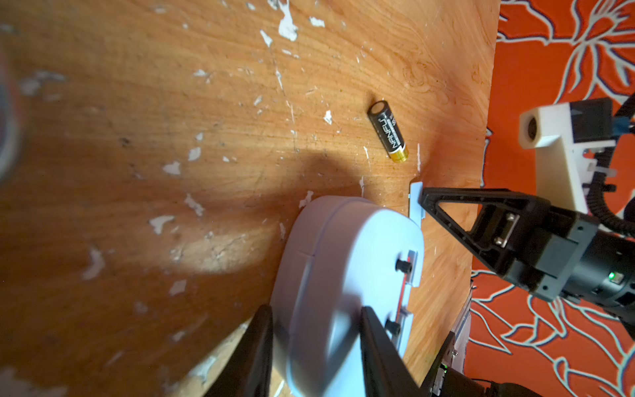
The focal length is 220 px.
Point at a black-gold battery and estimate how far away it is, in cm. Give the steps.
Position in the image: (387, 136)
Endpoints: (374, 102), (402, 161)
Apparent span = sqrt((402 - 374)^2 + (161 - 102)^2) = 65 px
True span: about 5.0 cm
Distance = focal length * true span / apparent span = 220 * 5.0 / 65 = 16.9 cm
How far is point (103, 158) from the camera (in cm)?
6.1
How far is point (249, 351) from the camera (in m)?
0.07
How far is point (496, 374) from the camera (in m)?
0.57
